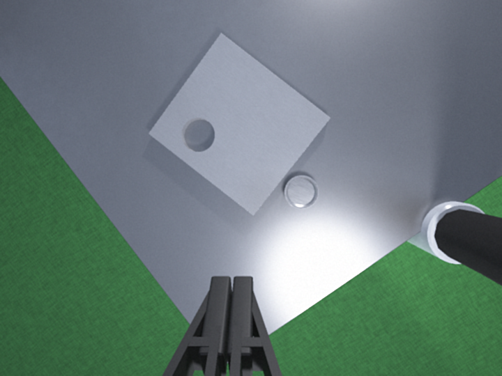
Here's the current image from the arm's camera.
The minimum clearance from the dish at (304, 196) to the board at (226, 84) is 1.0 cm.
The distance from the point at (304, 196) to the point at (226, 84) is 20.5 cm.
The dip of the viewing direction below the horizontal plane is 85 degrees.
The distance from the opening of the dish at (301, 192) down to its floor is 0.7 cm.
